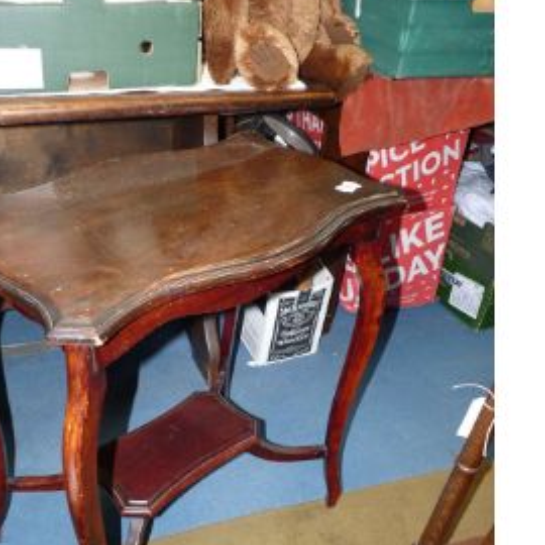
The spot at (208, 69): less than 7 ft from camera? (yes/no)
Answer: Yes
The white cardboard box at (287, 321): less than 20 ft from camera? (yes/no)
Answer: Yes
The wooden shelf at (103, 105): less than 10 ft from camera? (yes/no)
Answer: Yes
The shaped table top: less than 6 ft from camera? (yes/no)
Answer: Yes
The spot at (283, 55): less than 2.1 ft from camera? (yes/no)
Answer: No
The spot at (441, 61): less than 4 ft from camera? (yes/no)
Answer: No
